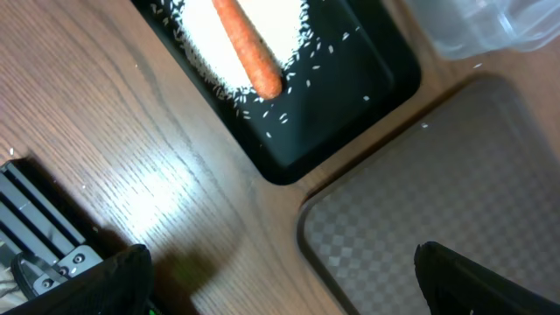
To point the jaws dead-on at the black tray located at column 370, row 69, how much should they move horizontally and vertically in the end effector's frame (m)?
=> 0.096 m to the right, then 0.023 m up.
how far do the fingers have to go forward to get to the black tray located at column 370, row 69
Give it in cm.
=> 24.6 cm.
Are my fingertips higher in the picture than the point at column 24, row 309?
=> Yes.
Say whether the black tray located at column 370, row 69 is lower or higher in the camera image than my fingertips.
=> Higher.
